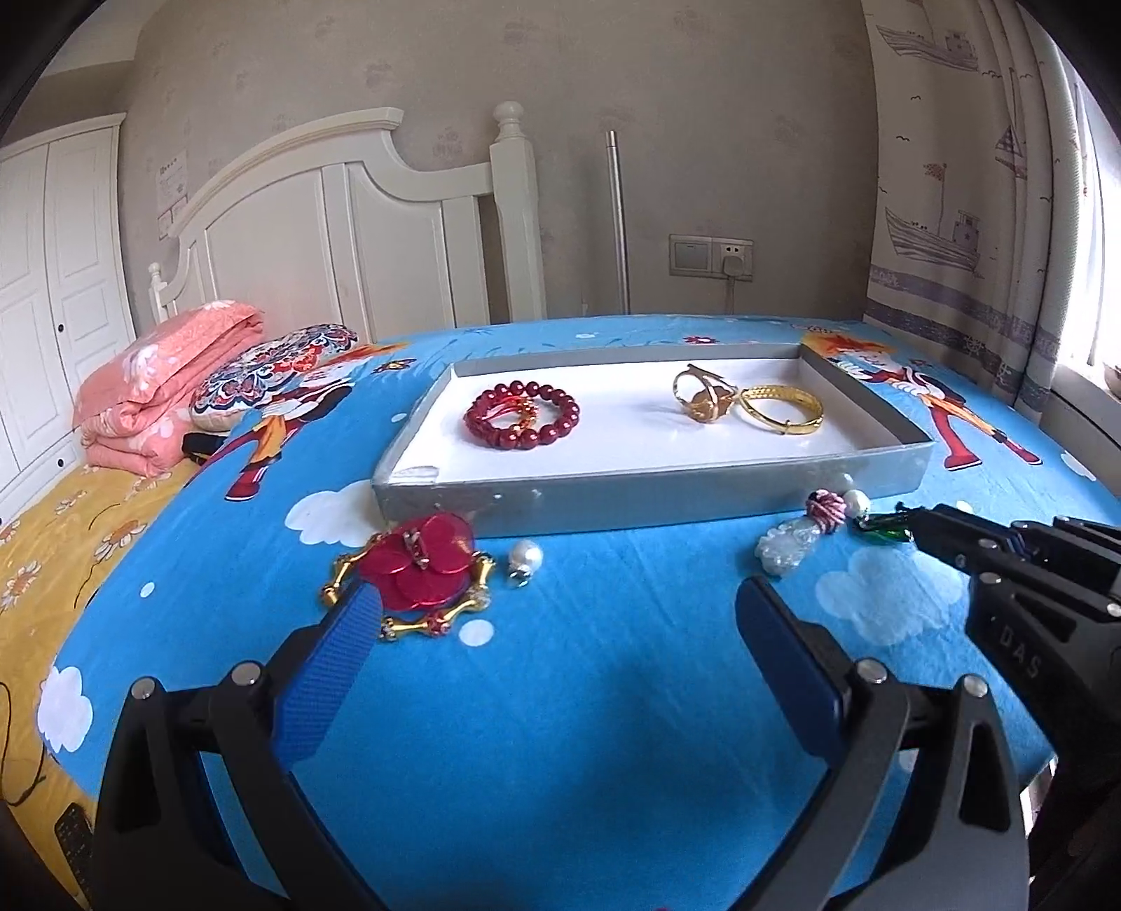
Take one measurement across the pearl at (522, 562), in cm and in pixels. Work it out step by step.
Actual size ≈ 1.8 cm
Opposite edges: (509, 579), (536, 544)
Size in the image = √((536 - 509)² + (579 - 544)²) = 44 px
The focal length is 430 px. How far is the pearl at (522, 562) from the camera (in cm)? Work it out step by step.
Distance from the camera = focal length × actual size / size in the image = 430 × 1.8 / 44 = 17.6 cm
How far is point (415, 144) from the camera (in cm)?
74.4
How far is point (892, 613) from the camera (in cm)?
12.7
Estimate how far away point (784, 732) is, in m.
0.100
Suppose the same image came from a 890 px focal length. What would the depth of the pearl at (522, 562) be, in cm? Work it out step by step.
Distance from the camera = focal length × actual size / size in the image = 890 × 1.8 / 44 = 36.4 cm
